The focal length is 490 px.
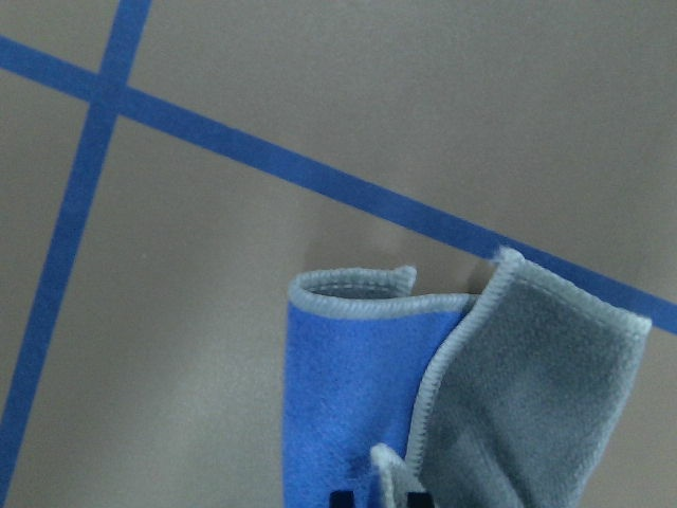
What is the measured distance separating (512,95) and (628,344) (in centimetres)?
8.9

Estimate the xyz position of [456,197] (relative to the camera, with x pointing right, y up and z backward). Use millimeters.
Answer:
(40, 19, -168)

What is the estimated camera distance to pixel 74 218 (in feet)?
0.571

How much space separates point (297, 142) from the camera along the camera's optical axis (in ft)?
0.547

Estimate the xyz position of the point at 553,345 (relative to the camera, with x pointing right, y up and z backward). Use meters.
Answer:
(0.072, -0.031, -0.165)

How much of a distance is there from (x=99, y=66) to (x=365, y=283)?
0.116 metres

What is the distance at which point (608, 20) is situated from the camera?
0.157 meters

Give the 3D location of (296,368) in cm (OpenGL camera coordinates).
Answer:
(-1.4, -3.9, -16.3)

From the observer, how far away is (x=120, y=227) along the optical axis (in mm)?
174

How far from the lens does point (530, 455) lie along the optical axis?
172 millimetres

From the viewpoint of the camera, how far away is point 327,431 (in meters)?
0.161

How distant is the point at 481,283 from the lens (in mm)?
174

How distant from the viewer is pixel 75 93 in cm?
16.6

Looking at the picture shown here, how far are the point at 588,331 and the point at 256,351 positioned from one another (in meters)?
0.115

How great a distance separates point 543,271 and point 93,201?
0.156 meters

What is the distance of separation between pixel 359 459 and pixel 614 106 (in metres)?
0.145

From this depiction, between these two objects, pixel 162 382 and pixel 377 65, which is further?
pixel 162 382

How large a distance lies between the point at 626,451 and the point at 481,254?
0.314 feet

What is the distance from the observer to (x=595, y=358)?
16.1 cm

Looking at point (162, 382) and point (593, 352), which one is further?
point (162, 382)
